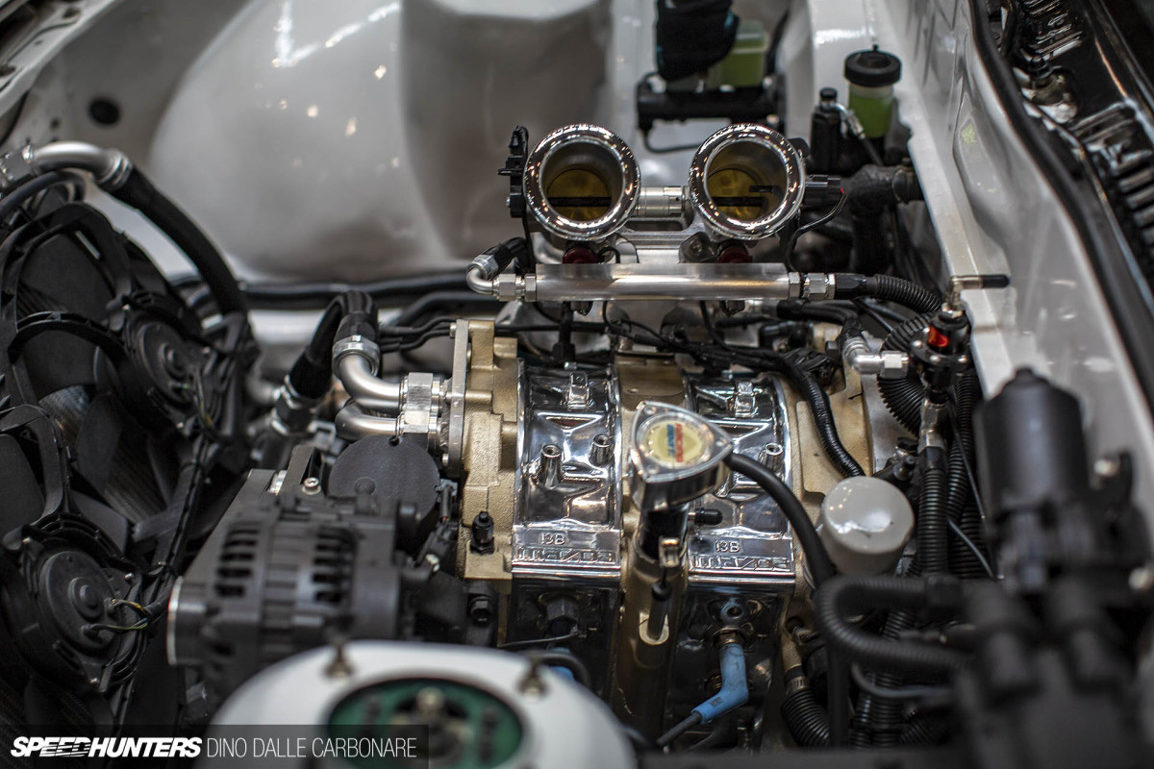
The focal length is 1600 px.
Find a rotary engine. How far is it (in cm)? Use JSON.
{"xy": [596, 430], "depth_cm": 100.4}
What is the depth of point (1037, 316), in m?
0.894
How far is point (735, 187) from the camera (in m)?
1.007
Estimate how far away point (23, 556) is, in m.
0.917
